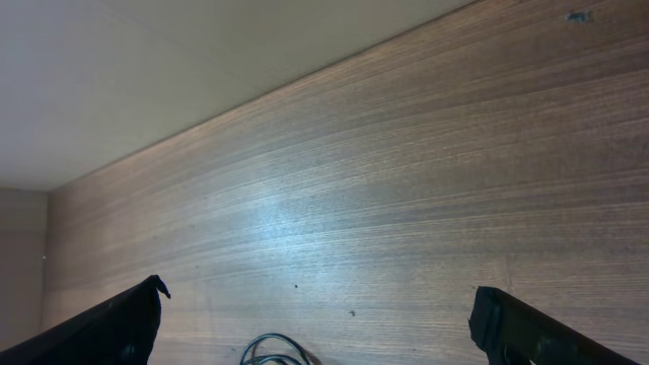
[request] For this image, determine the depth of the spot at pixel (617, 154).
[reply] around 11.7 in
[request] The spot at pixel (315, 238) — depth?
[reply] around 17.8 in
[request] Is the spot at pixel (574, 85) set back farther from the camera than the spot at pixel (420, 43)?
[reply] no
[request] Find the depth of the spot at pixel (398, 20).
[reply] around 15.6 in
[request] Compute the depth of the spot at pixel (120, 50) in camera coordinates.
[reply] around 15.5 in
